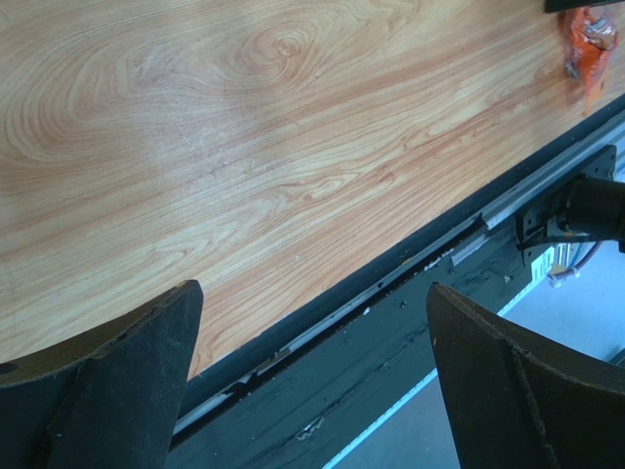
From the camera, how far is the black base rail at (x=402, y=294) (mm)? 364 millimeters
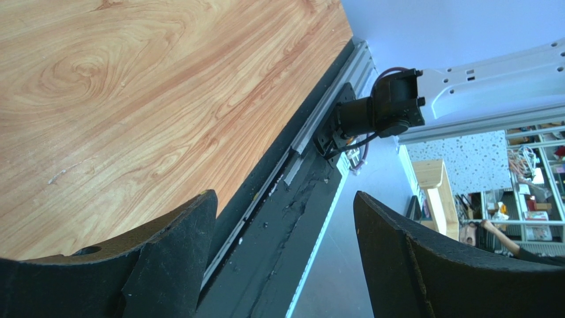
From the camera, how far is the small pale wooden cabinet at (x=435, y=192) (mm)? 1287 millimeters
